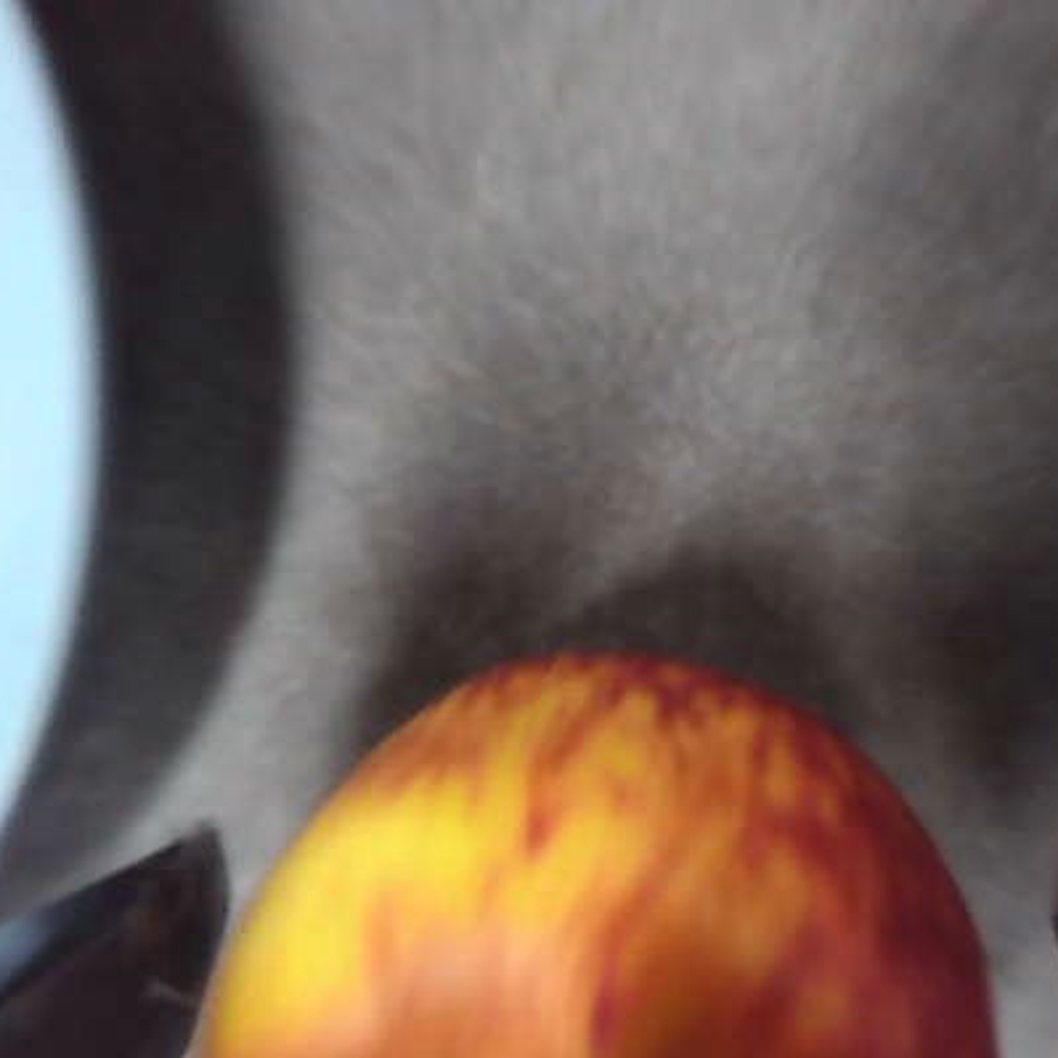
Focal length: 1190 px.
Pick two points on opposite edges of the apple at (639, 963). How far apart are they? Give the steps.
Actual size ≈ 6.2 cm
Edge pixels: (221, 963), (982, 963)
Apparent size = 982 − 221 = 761 px
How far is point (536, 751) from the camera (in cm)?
9.3
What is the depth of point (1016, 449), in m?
0.143
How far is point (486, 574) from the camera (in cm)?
14.7
